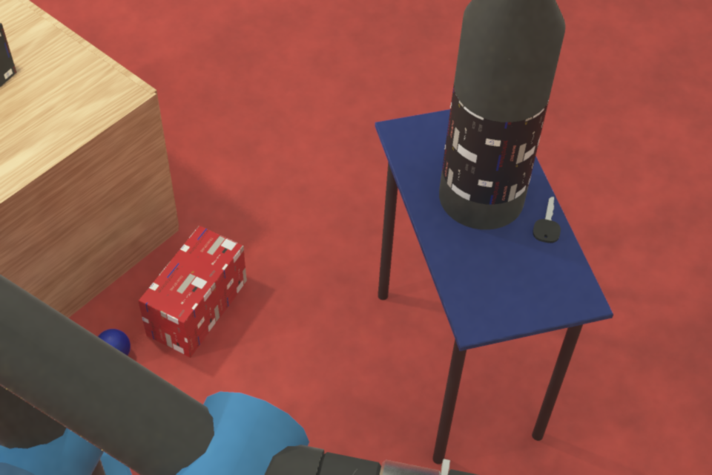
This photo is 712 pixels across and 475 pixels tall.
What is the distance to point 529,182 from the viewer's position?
112.2 centimetres

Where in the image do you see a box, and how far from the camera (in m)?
(193,291), 1.290 m

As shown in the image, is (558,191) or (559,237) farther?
(558,191)

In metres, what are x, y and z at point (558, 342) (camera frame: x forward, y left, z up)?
(1.353, -0.254, -0.132)

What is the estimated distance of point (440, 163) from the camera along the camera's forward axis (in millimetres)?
1135

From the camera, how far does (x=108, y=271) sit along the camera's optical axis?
1.368m

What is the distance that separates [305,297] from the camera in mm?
1384

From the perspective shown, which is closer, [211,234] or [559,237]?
[559,237]

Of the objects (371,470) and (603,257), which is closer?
(371,470)

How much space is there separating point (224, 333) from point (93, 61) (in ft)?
1.200

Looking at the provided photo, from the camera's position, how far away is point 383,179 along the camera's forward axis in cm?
151.0

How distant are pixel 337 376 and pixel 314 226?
0.234 meters

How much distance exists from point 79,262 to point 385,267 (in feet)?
1.219

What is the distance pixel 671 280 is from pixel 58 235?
77.9 centimetres

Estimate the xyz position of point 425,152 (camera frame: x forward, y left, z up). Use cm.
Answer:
(114.4, -7.3, 9.0)

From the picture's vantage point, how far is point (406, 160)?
113.6 centimetres

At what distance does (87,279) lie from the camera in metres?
1.341

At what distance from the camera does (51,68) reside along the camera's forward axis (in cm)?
126.4
